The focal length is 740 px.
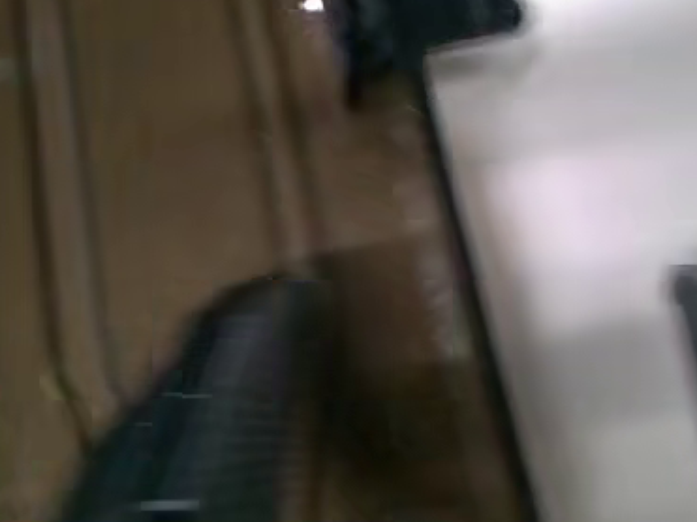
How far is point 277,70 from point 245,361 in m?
0.052

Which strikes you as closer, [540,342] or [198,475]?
[198,475]

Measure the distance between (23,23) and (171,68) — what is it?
0.026 m

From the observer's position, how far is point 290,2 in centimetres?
11.0

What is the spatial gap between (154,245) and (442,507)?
0.176 feet

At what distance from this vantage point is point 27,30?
116mm

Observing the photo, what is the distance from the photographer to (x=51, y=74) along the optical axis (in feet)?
0.373

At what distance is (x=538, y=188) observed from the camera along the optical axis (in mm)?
107

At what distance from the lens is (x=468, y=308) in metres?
0.102

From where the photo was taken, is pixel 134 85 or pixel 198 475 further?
pixel 134 85

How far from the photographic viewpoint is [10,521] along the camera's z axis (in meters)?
0.102

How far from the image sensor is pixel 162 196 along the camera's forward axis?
0.108m

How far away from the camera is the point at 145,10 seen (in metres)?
0.114

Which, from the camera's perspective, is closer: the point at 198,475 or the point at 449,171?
the point at 198,475

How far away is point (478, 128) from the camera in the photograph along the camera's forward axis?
108 millimetres

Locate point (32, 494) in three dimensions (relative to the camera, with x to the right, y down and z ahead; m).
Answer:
(-0.043, 0.032, 0.102)

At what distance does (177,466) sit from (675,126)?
8.7 centimetres

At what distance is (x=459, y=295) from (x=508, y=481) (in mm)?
25

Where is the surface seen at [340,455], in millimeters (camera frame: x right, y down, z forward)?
(-1, 26, 98)

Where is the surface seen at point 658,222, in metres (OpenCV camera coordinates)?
(0.045, -0.006, 0.106)
